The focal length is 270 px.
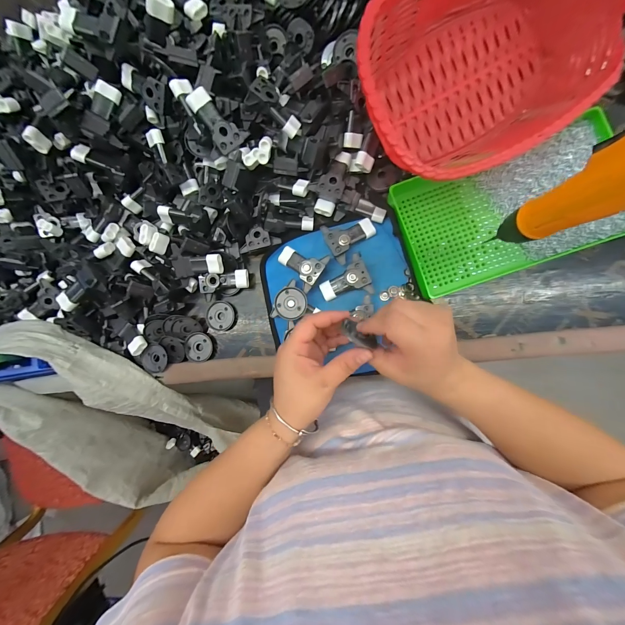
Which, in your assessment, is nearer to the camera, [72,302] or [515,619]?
[515,619]

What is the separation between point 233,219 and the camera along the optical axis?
14.14 inches

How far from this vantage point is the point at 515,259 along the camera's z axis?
326 mm

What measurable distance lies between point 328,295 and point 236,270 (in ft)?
0.431

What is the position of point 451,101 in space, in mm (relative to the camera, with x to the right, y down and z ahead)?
(165, -251, 315)

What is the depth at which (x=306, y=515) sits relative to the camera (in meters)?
0.206

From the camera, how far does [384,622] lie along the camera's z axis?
14.9 cm

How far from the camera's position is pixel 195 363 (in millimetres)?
382

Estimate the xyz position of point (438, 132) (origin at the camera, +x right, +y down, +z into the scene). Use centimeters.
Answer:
(15.1, -21.7, 31.9)

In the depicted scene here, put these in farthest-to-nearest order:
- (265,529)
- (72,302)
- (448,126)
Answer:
(72,302) → (448,126) → (265,529)

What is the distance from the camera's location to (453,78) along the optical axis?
1.020 feet

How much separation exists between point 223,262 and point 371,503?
0.312 metres

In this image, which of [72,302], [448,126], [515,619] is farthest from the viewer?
[72,302]

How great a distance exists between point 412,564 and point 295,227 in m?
0.345

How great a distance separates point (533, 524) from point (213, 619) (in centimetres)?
21.2

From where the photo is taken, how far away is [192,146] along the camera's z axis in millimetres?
342

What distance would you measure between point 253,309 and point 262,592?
286mm

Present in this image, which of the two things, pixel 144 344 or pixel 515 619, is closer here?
pixel 515 619

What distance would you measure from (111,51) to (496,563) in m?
0.571

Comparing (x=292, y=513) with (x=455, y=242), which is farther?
(x=455, y=242)

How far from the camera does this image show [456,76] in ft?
1.021

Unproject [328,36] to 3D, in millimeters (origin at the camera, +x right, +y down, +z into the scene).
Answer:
(21, -362, 349)

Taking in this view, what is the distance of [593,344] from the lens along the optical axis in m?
0.313
